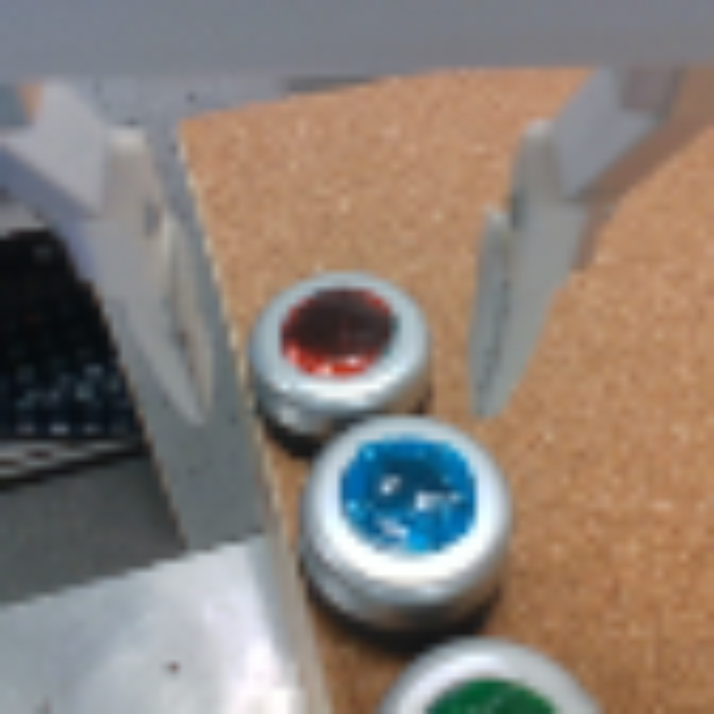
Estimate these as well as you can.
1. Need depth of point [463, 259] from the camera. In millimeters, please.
Its depth is about 402 millimeters.
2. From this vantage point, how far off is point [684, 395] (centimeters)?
Close to 34.8 centimeters.
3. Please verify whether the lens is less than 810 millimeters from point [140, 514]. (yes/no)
No
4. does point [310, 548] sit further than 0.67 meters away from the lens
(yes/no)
No
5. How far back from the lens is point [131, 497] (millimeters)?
1799 millimeters or so.
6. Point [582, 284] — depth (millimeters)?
Approximately 389 millimeters.
